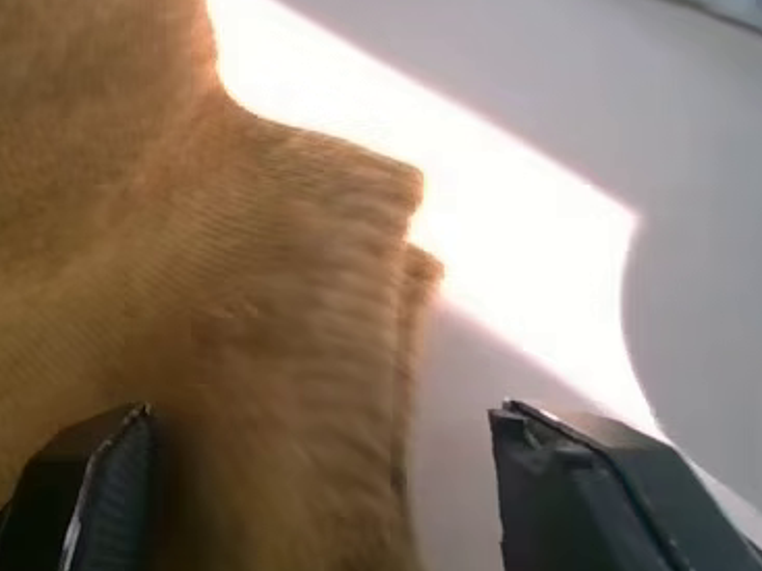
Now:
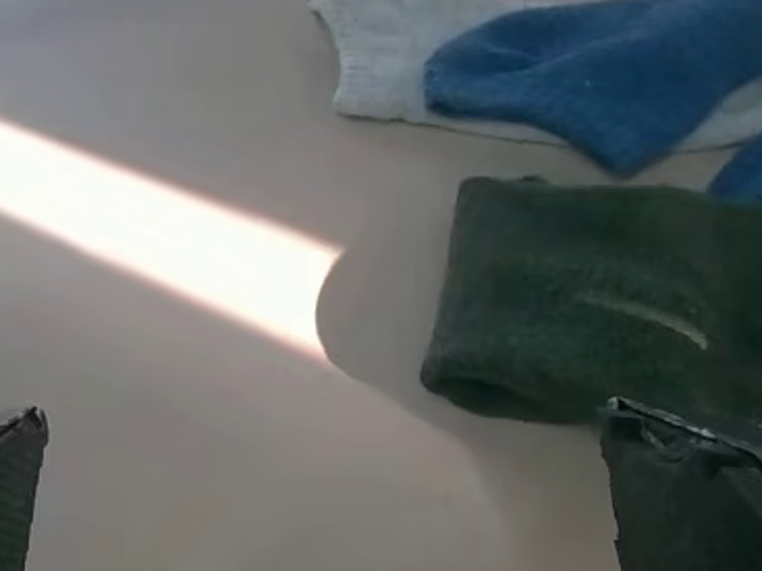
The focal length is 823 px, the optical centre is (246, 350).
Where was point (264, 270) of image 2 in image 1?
[520, 223]
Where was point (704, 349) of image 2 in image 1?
out of view
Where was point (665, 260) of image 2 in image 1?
out of view
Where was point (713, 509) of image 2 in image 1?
on the gripper
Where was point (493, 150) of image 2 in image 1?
out of view
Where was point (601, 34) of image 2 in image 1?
out of view
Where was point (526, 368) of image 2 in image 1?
out of view
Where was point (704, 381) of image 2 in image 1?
out of view
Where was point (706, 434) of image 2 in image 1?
on the gripper
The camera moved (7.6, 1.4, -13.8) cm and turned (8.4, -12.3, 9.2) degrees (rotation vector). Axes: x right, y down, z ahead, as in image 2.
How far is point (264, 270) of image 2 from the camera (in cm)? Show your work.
In image 1: (520, 223)
Lens distortion: small
Corrected for the turn = (520, 223) rotated by (-8.4, 12.3, -9.2) degrees = (711, 278)
Parallax in x = 711 - 264 = 447 px
Pixels from centre = 711 - 246 = 465 px
Depth = (focal length * move right - pixels from centre * move ahead) / parallax = (823 * 7.6 - 465 * (-13.8)) / 447 = (6254.8 - (-6417)) / 447 = 12671.8 / 447 = 28.3 cm
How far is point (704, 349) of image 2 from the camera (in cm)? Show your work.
In image 1: out of view, so can't triangulate
Estimated depth: about 21.2 cm
